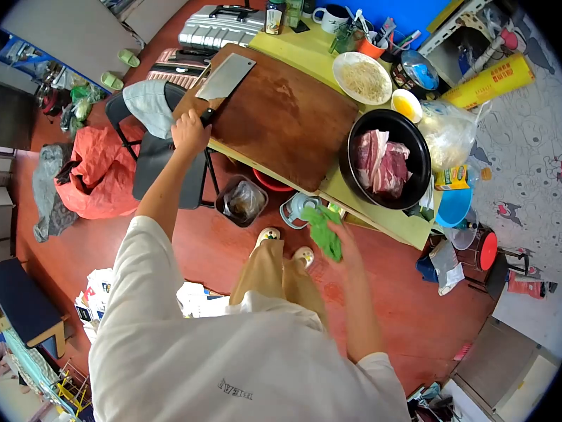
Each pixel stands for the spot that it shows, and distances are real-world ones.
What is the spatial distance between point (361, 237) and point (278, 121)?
1.174m

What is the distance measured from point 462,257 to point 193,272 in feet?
6.527

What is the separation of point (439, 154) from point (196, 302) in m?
1.542

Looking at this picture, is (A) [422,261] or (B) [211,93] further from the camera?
(A) [422,261]

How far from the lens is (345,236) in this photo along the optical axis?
401mm

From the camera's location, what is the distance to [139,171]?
0.893 m

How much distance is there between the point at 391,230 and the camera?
2.049 ft

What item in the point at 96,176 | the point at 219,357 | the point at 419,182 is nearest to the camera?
the point at 219,357

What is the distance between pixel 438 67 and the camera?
0.499m

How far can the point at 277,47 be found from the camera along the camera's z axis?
539mm

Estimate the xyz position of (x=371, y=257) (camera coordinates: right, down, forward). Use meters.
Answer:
(0.675, 0.341, 1.485)

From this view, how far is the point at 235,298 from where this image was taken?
56.9cm

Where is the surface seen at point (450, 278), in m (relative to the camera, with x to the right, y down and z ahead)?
(1.281, 0.486, 1.191)

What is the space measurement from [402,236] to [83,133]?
1770 mm

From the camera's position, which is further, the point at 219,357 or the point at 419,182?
the point at 419,182

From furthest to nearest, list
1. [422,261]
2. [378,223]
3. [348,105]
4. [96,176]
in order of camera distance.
[422,261], [96,176], [378,223], [348,105]

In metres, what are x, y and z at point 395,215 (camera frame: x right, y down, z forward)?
(0.366, 0.012, 0.622)

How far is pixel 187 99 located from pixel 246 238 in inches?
38.05

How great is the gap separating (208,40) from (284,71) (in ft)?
1.586

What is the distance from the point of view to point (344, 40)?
1.798ft

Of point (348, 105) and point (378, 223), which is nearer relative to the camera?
point (348, 105)

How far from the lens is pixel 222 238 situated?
1.331 meters

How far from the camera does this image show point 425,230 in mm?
603
